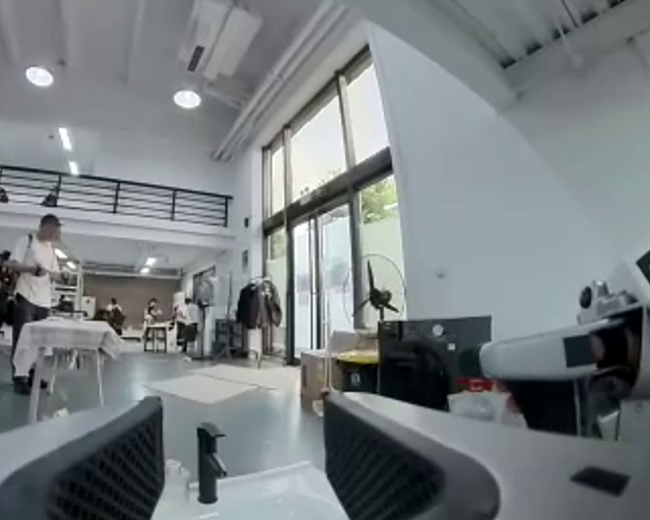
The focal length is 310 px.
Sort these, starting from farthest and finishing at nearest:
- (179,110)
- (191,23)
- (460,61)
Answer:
(179,110) → (191,23) → (460,61)

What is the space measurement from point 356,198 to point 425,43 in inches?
97.35

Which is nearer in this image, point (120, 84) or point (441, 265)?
point (441, 265)

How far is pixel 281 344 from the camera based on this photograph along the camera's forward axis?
509.3 centimetres

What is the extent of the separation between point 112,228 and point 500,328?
604.9 cm

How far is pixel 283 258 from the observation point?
523.1 cm

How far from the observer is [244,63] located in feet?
16.47

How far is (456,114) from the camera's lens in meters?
2.55

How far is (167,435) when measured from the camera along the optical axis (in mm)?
1725

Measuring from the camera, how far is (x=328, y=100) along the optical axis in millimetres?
4635

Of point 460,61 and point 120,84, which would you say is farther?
point 120,84

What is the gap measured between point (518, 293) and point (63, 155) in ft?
31.66

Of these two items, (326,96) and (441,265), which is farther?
(326,96)

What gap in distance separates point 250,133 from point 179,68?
1955 mm

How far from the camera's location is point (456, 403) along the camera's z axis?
155.0 cm

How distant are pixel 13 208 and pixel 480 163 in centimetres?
698.1

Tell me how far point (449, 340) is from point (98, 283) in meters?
8.07

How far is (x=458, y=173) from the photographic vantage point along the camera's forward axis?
2.56m

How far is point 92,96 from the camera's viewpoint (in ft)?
15.81

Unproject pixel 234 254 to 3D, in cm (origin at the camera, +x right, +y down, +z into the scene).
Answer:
(-186.1, -10.3, 618.5)

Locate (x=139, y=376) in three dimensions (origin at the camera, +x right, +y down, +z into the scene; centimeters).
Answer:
(-231.7, 155.9, 332.9)

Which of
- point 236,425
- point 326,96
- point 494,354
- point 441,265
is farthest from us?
point 326,96

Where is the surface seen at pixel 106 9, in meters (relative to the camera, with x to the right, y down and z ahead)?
(-3.419, -4.389, 3.426)
